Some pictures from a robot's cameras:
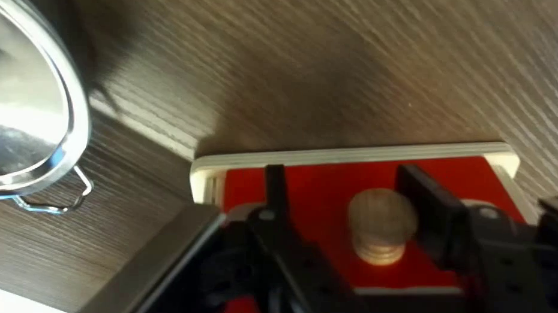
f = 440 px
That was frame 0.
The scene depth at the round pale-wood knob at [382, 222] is 14.5 cm.
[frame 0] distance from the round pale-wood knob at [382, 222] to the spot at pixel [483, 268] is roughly 5.2 cm
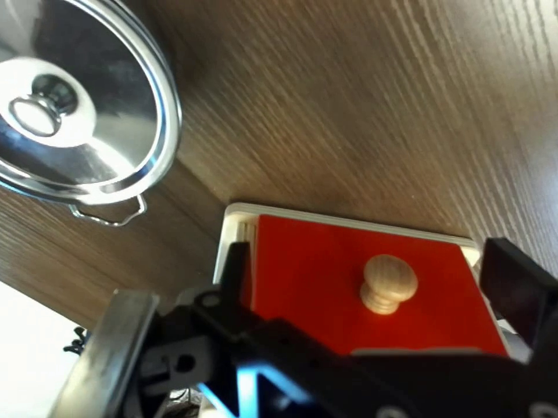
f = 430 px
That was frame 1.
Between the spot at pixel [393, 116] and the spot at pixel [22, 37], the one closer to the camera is the spot at pixel [22, 37].
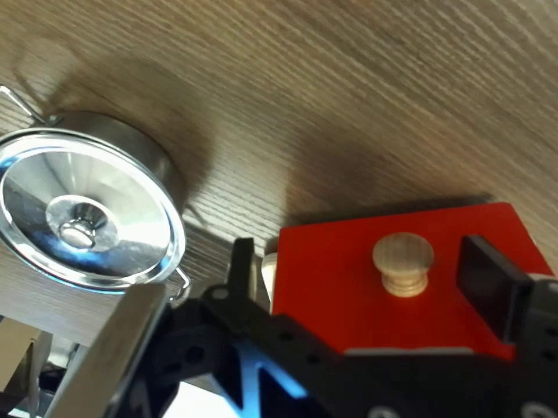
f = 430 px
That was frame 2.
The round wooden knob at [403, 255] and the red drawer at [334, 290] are 3.3 cm apart.
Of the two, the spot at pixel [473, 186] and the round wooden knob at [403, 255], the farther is the spot at pixel [473, 186].
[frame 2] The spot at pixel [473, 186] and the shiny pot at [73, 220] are 19.5 cm apart.
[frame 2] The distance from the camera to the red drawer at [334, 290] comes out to 18.5 cm.
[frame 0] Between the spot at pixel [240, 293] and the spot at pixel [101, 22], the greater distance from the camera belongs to the spot at pixel [101, 22].
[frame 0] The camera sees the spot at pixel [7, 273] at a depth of 26.3 cm.
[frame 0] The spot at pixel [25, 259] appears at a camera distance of 25.5 cm.
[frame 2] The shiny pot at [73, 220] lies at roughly 20.5 cm from the camera.
